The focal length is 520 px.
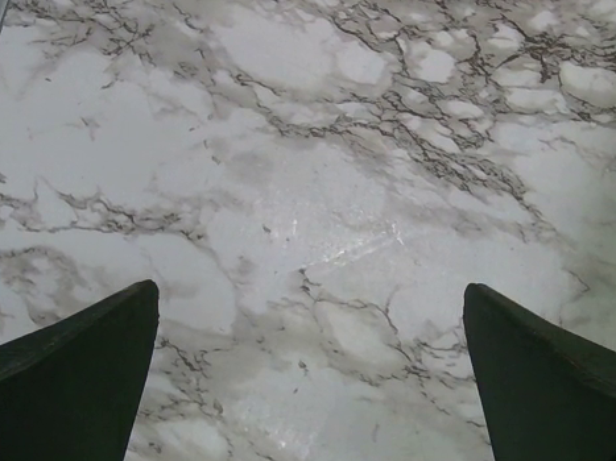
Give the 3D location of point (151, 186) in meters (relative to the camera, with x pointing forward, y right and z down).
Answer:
(0.326, -0.097, -0.027)

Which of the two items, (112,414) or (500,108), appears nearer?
(112,414)

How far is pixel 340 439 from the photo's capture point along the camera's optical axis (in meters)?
0.28

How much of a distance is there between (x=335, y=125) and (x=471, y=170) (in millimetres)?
84

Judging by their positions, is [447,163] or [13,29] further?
[13,29]

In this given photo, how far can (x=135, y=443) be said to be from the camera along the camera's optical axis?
305 millimetres

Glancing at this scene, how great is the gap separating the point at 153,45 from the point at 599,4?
0.906 ft

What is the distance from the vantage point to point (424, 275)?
0.951 feet

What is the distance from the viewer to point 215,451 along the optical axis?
0.971ft

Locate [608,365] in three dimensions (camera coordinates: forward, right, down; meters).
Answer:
(0.084, 0.050, 0.023)

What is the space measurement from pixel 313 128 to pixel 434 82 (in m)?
0.08

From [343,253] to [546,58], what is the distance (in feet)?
0.54

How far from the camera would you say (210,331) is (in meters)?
0.31

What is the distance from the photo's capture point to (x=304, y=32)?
0.32 metres

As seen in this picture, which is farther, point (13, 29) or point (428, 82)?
point (13, 29)

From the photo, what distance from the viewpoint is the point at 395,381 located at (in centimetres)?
28.5

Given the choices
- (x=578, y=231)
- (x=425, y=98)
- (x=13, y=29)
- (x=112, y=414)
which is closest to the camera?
(x=112, y=414)

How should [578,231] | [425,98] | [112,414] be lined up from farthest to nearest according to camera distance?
[425,98] > [578,231] > [112,414]

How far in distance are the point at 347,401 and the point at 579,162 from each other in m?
0.19

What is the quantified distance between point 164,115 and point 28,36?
118mm

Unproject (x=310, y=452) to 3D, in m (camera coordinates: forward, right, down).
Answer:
(0.287, 0.002, 0.124)

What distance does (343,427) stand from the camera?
0.29m

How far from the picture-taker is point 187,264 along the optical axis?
1.032 ft
